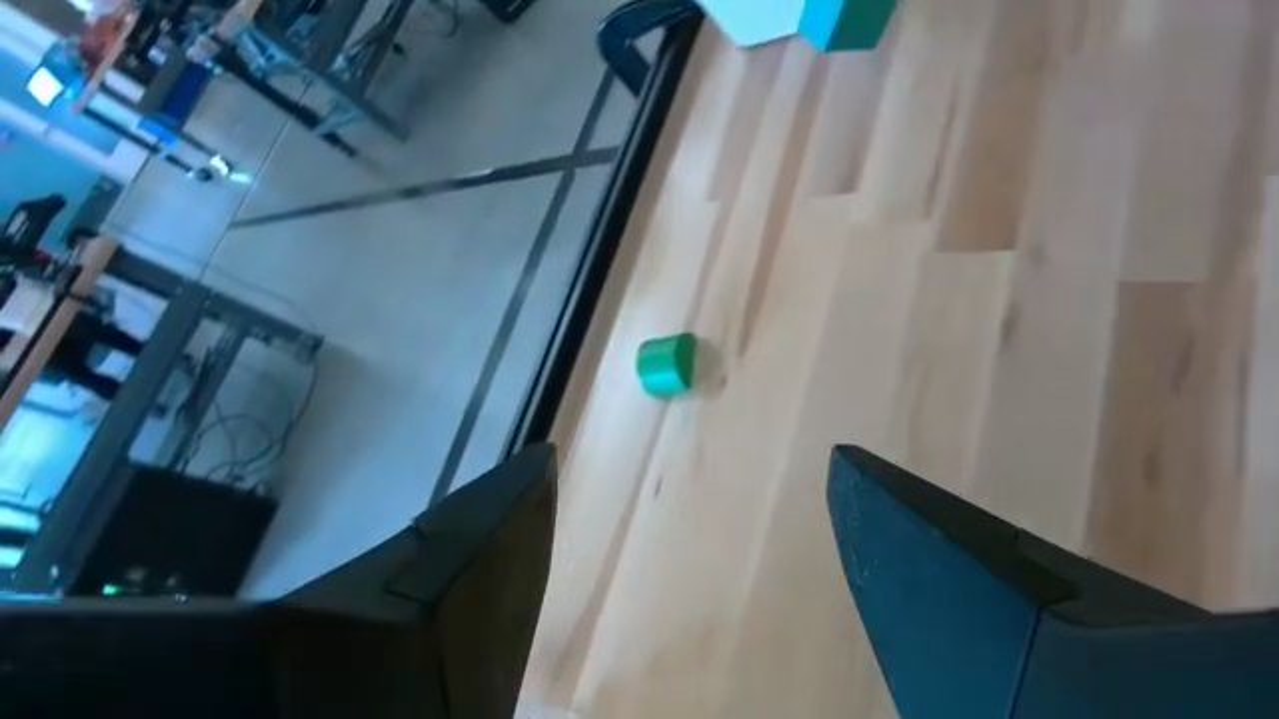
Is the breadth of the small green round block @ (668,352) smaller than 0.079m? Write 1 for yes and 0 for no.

1

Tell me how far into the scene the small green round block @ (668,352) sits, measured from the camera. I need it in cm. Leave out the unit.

40.1

